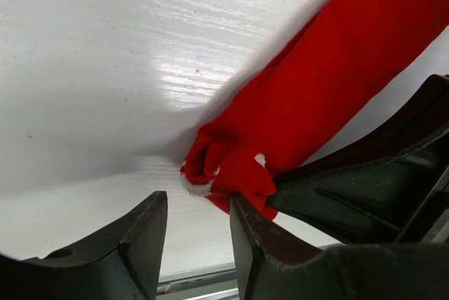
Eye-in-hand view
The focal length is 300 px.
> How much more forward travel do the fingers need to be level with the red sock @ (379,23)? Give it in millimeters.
roughly 81 millimeters
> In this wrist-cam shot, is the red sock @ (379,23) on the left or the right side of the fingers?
right
